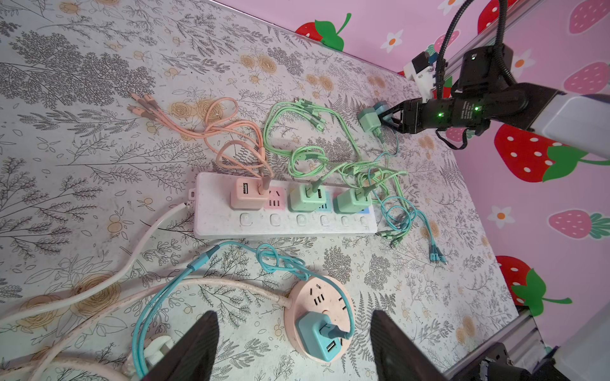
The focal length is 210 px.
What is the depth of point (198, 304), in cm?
25.7
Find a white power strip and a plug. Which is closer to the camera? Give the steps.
White power strip: pixel (221, 221), depth: about 26.8 cm
Plug: pixel (314, 326), depth: about 23.4 cm
Compare the depths: 23.4 < 26.8
Answer: plug
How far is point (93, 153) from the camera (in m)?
0.256
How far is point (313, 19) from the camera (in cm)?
52.1
